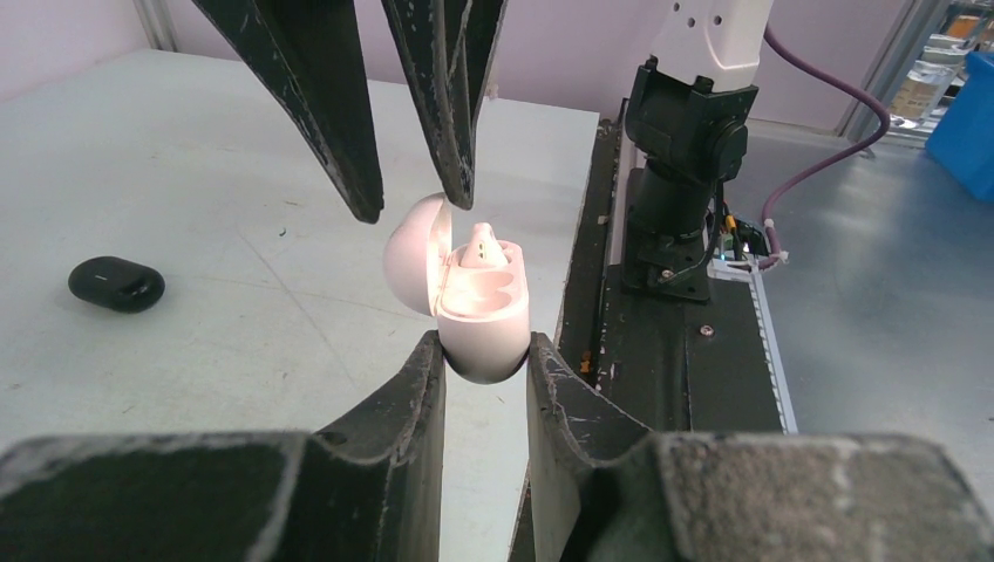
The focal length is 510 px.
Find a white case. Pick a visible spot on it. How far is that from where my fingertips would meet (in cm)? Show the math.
Where the fingertips would meet: pixel (492, 342), depth ≈ 14.9 cm
White case: pixel (474, 297), depth ≈ 12.6 cm
Forward = object depth − fingertip depth = 12.6 − 14.9 = -2.3 cm
Right of the fingertips ≈ -0.4 cm
Down from the fingertips ≈ -1.4 cm
Total distance = √(forward² + right² + down²) = √((-2.3)² + (-0.4)² + (-1.4)²) = 2.7 cm
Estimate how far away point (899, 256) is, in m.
0.47
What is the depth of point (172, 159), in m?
0.53
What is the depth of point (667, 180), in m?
0.41
